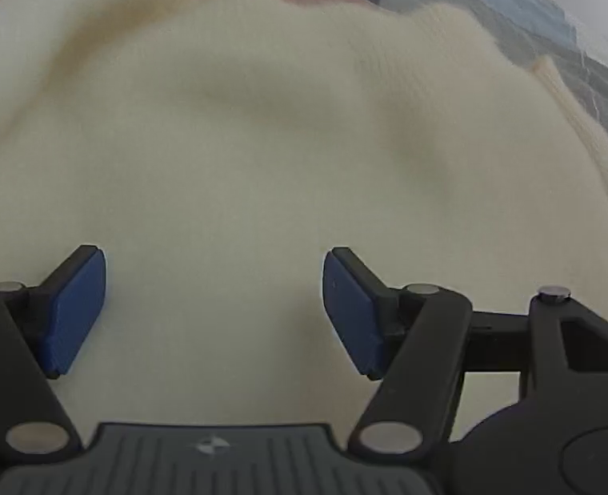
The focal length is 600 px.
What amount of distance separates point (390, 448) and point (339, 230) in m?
0.15

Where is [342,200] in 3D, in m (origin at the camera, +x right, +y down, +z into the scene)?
(0.014, -0.017, 0.218)

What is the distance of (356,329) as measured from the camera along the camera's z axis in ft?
0.41

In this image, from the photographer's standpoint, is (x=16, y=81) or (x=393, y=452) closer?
(x=393, y=452)

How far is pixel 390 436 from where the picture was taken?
7.0 cm

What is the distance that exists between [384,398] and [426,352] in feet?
0.05

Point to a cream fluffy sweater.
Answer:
(258, 130)

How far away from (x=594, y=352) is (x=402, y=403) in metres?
0.04

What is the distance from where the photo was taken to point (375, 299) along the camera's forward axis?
11.8 cm

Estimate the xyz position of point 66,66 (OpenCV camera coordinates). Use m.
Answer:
(-0.085, -0.063, 0.199)

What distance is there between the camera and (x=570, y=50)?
2.098ft

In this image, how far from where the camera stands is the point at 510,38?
0.56m

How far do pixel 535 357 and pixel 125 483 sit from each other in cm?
6.0

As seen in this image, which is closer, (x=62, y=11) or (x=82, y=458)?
(x=82, y=458)

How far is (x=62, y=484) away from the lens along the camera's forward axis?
0.06 m

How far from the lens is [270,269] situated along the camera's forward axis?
19.1 cm

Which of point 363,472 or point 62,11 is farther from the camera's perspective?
point 62,11

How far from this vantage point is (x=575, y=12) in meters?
1.21
